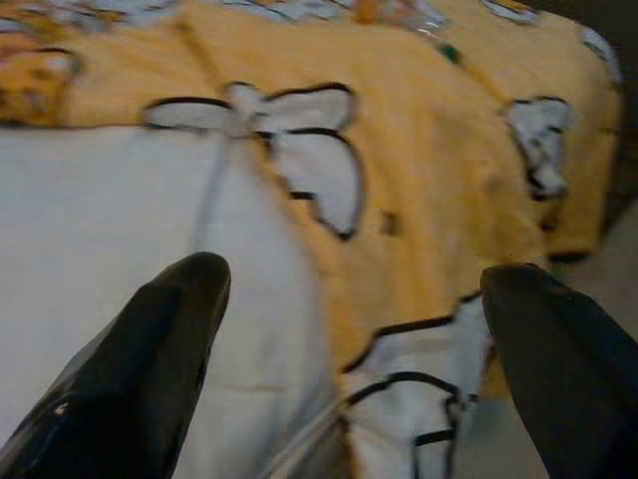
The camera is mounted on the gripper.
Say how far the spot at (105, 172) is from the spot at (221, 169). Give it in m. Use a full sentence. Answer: Measured point to point, the spot at (105, 172) and the spot at (221, 169) are 0.095 m apart.
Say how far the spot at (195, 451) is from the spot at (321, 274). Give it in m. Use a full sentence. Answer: Measured point to point, the spot at (195, 451) and the spot at (321, 274) are 0.134 m apart.
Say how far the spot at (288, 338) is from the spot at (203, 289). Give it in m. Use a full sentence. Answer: Measured point to point, the spot at (288, 338) and the spot at (203, 289) are 0.198 m apart.
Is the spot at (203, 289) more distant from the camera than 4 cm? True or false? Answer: True.
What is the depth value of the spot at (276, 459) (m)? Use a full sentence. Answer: Along the camera's viewing axis, the spot at (276, 459) is 0.270 m out.
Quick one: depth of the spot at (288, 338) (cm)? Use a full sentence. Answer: From the lens, the spot at (288, 338) is about 27.6 cm away.
